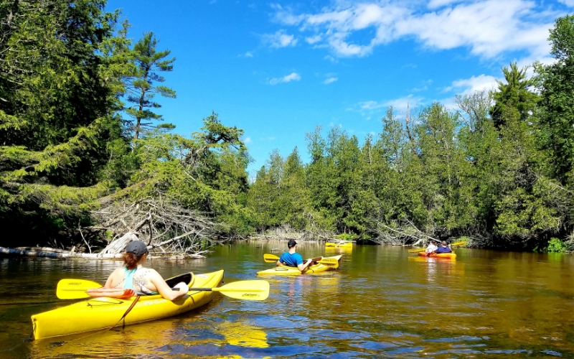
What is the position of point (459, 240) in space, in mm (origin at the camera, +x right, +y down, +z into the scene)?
(12197, 4285, 28391)

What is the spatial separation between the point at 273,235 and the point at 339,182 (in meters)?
9.59

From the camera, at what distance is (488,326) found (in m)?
5.90

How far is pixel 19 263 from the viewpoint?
11422 millimetres

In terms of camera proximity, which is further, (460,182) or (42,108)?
(460,182)

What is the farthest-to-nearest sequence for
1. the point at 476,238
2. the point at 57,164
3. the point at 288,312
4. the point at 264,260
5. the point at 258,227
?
the point at 258,227 → the point at 476,238 → the point at 264,260 → the point at 57,164 → the point at 288,312

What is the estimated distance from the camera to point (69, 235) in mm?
16078

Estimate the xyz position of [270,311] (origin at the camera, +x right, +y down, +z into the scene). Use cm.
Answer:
(-28, 219, 665)

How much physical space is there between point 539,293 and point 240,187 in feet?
118

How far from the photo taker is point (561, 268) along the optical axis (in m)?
14.0

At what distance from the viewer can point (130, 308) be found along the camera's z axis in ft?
17.6

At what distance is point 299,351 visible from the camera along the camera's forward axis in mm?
4621

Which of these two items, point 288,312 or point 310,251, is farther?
point 310,251

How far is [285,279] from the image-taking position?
33.7 feet

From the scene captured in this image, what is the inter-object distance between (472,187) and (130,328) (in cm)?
2881

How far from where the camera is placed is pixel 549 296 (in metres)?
8.46

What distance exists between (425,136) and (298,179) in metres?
13.1

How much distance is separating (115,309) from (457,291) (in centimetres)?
713

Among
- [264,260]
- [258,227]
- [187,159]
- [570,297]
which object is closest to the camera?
[570,297]

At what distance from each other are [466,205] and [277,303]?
25.3 metres

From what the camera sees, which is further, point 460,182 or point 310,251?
point 460,182

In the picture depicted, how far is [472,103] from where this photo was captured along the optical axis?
44094 millimetres

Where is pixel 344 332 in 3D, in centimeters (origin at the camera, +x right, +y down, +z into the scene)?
(78, 208, 548)
